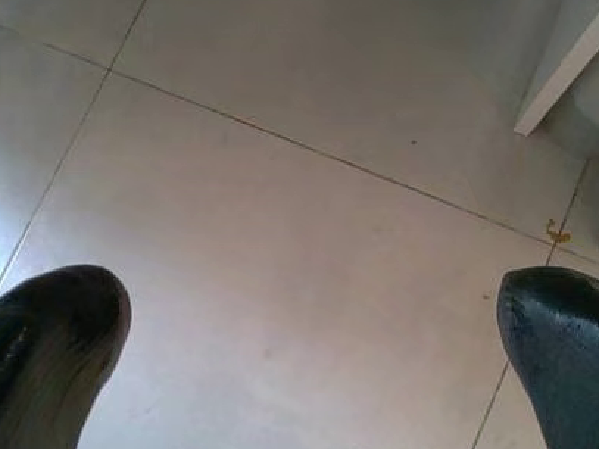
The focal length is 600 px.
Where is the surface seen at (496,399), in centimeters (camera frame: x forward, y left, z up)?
(64.2, -21.1, -18.8)

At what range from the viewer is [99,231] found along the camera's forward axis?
2.383 feet

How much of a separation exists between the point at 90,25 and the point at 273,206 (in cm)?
36.8

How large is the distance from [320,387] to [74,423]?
0.598m

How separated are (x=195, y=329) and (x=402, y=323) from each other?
0.237 m

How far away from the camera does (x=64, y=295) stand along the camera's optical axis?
0.269 ft

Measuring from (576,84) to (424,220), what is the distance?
0.209 metres

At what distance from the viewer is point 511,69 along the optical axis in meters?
0.710

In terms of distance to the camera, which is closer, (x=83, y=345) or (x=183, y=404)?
(x=83, y=345)

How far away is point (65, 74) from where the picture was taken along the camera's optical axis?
0.785 meters

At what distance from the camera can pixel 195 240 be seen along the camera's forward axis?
70.9 cm

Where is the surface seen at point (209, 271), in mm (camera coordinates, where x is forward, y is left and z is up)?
(699, 107, -56)

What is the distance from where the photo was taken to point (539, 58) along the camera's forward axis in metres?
0.709

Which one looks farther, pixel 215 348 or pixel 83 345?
pixel 215 348

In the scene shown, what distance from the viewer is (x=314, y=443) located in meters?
0.649

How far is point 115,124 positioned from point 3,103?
16.9 centimetres

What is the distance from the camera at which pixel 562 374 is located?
0.278 feet

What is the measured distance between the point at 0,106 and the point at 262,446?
559mm

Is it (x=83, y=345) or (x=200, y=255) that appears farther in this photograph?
(x=200, y=255)

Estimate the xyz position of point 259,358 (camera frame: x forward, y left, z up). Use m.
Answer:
(0.673, 0.046, -0.152)

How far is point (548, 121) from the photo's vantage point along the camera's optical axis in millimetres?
668
